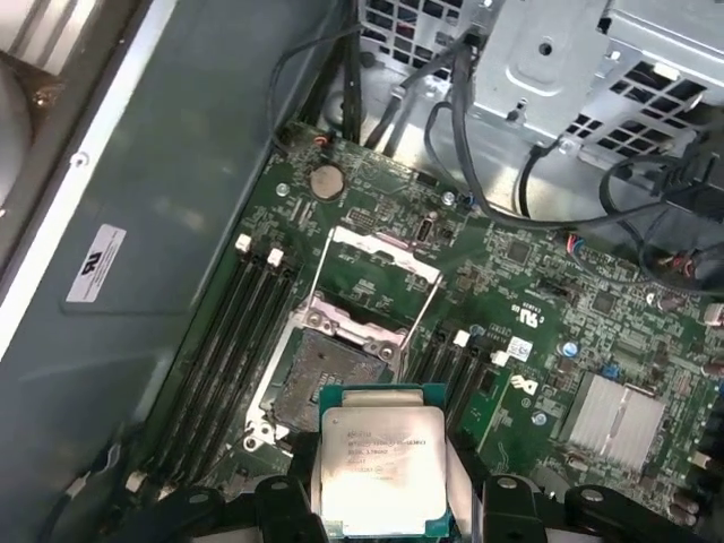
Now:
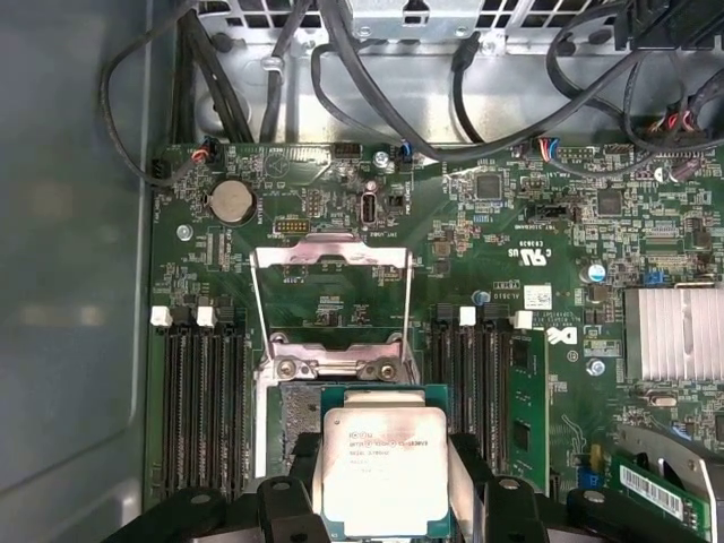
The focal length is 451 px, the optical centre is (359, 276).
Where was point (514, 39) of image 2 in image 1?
[588, 149]
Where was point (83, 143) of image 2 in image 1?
[250, 103]
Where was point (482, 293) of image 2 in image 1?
[479, 327]
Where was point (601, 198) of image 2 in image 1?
[598, 296]
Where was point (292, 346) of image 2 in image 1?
[327, 305]
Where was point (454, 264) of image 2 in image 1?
[468, 297]
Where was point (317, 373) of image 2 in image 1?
[335, 332]
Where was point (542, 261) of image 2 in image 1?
[534, 324]
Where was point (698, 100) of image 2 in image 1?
[701, 255]
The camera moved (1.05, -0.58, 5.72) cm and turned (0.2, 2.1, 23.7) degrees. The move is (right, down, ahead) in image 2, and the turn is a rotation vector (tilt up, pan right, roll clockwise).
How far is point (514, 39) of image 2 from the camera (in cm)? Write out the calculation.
Match in image 1: (588, 149)
Lens distortion: small
Corrected for the turn = (588, 149) rotated by (-0.2, -2.1, -23.7) degrees = (499, 76)
Disparity in y = 76 − 39 = 37 px
Pixels from centre = 76 − 276 = -200 px
Depth = (focal length × move down − pixels from centre × move ahead) / disparity = (451 × (-0.58) − (-200) × 5.72) / 37 = (-261.58 − (-1144)) / 37 = 882.42 / 37 = 23.8 cm
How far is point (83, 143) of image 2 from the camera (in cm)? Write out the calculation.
Match in image 1: (250, 103)
Lens distortion: small
Corrected for the turn = (250, 103) rotated by (-0.2, -2.1, -23.7) degrees = (172, 165)
Disparity in x = 172 − 83 = 89 px
Pixels from centre = 172 − 359 = -187 px
Depth = (focal length × move right − pixels from centre × move ahead) / disparity = (451 × 1.05 − (-187) × 5.72) / 89 = (473.55 − (-1069.64)) / 89 = 1543.19 / 89 = 17.3 cm
